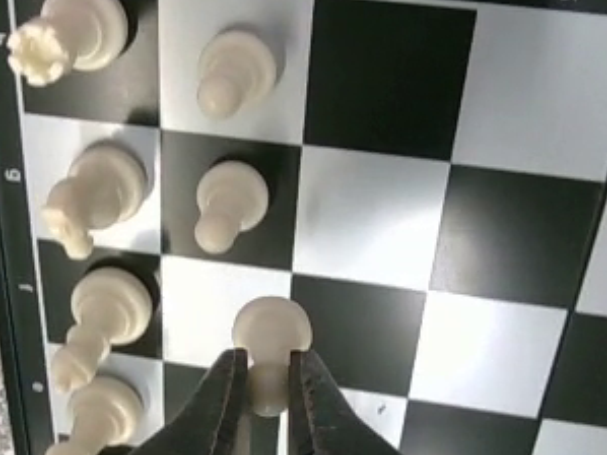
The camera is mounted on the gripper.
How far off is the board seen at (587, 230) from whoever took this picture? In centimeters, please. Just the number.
16.9
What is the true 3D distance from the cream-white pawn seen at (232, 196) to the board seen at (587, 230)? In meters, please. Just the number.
0.076
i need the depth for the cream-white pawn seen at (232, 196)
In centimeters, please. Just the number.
16.9
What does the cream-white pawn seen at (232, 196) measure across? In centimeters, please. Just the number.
1.6
